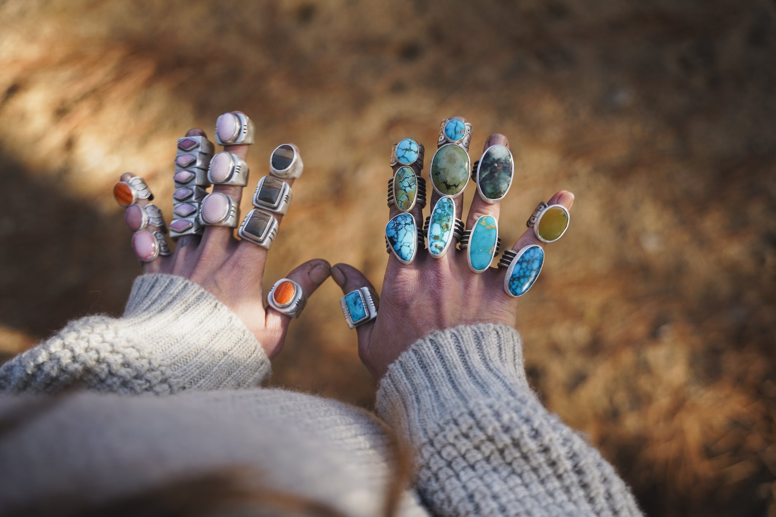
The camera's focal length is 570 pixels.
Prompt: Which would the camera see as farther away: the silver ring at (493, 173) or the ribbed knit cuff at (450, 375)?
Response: the silver ring

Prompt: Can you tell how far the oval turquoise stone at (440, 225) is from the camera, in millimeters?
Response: 367 mm

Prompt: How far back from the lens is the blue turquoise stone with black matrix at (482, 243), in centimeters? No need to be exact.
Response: 37 cm

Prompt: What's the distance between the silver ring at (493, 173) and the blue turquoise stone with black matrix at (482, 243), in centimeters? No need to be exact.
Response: 5 cm

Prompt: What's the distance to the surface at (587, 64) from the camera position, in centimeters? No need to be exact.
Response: 49 cm

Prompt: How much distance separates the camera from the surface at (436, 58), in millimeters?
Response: 499 mm

